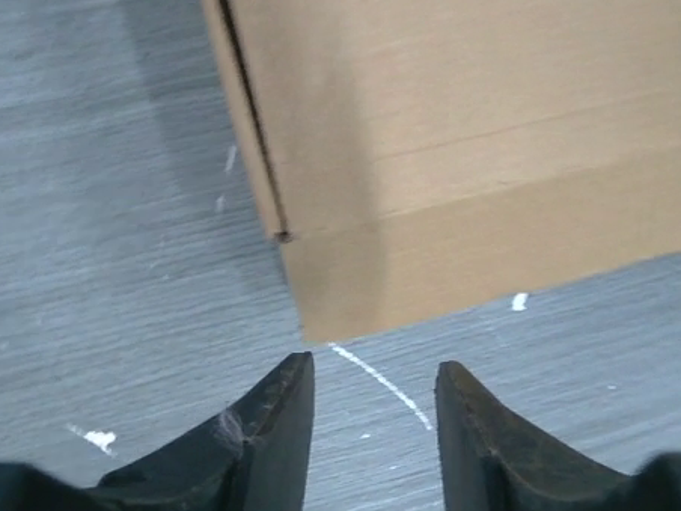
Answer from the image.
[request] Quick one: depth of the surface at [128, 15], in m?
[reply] About 0.211 meters.
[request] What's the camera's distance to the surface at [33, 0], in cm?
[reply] About 20.6 centimeters from the camera.
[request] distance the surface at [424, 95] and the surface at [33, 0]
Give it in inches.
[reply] Somewhere around 5.3 inches.
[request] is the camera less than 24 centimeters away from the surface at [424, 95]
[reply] yes
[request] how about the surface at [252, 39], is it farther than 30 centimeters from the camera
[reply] no
